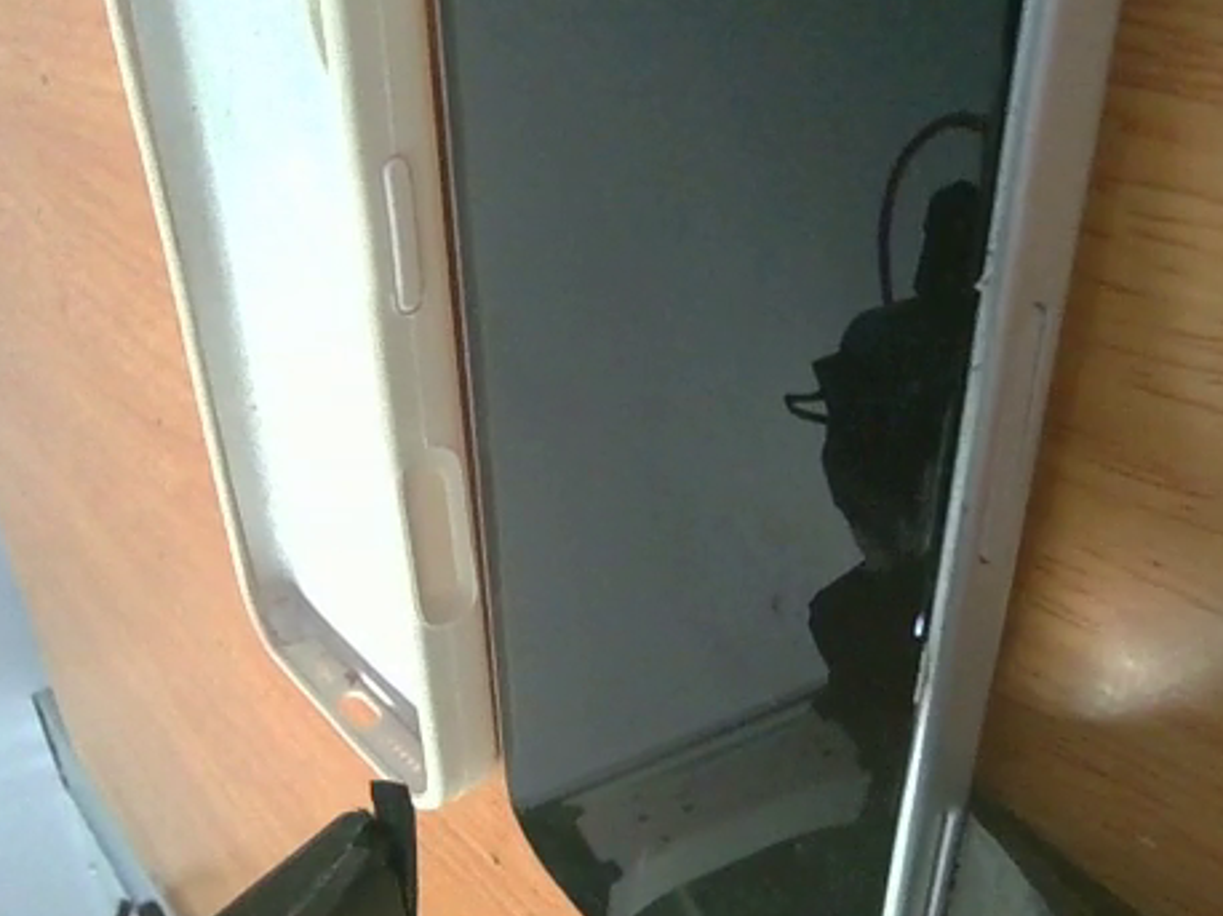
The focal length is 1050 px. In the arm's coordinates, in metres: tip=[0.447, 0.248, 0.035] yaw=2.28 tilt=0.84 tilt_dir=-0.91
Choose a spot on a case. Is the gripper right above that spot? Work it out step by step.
Case: pixel (276, 263)
Going straight down, the gripper lands at: (785, 793)
Gap right in the picture ≈ -0.107 m
Gap up in the picture ≈ 0.037 m
Picture right, in the arm's axes = (cos(yaw), sin(yaw)) = (cos(2.28), sin(2.28)) = (-0.651, 0.759)
Picture up, in the arm's axes = (-sin(yaw), cos(yaw)) = (-0.759, -0.651)
Move = gap right × picture right + gap up × picture up = -0.107 × (-0.651, 0.759) + 0.037 × (-0.759, -0.651) = (0.042, -0.105) m
Goal = tip + move = (0.447, 0.248) + (0.042, -0.105) = (0.489, 0.143) m
Length of the move = √(0.042² + (-0.105)²) = 0.113 m
Lined up (within 0.02 m)? 0.113 ≥ 0.02, so no
